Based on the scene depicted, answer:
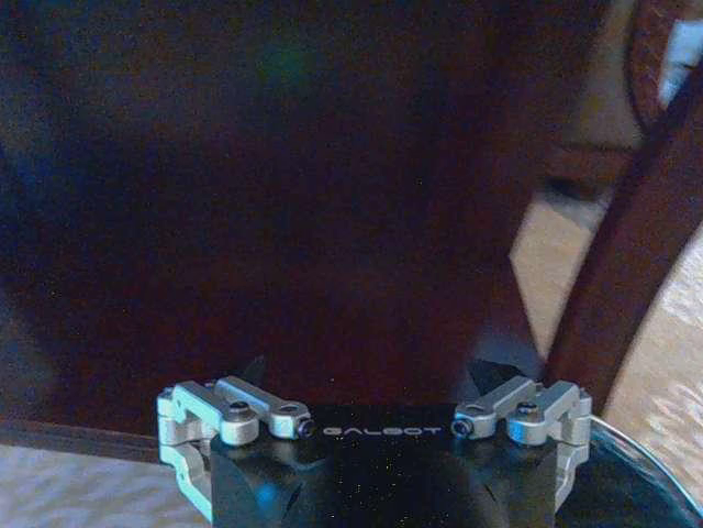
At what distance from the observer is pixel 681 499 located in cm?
33.6

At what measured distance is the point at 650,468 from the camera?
0.354 meters
